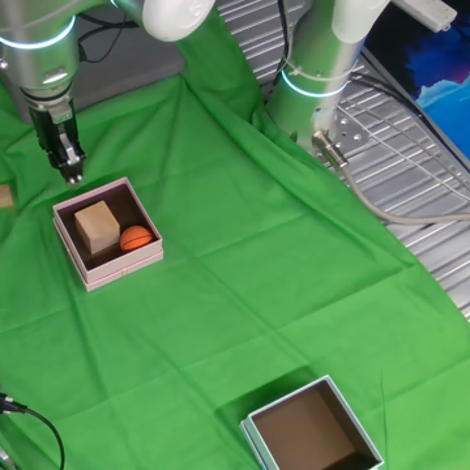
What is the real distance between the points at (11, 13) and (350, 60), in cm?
62.3
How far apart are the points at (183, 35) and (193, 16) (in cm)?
2.5
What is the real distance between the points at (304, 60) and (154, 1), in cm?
48.6
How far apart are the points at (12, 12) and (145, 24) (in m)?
0.14
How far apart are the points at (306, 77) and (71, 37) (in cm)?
49.1
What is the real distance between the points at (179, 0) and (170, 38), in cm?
4.8
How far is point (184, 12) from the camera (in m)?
0.63
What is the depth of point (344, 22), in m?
0.92
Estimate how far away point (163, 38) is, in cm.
65.2
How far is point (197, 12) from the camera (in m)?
0.65
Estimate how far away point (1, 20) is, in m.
0.65
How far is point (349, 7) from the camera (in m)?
0.89
